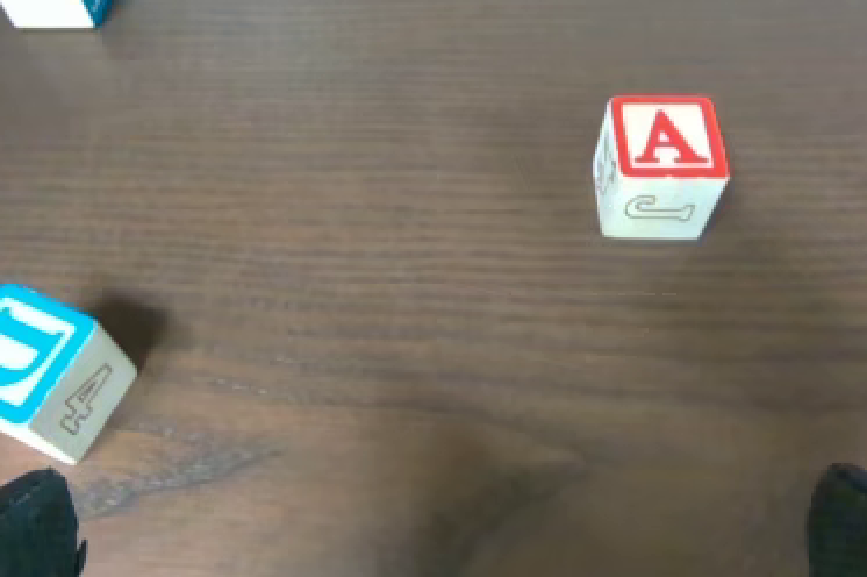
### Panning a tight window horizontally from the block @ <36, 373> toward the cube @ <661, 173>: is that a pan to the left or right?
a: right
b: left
a

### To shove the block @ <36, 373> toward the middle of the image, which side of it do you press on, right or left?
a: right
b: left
b

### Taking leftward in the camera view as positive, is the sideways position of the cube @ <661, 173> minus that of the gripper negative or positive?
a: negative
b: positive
a

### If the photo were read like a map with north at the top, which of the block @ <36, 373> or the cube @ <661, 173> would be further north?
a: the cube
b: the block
a

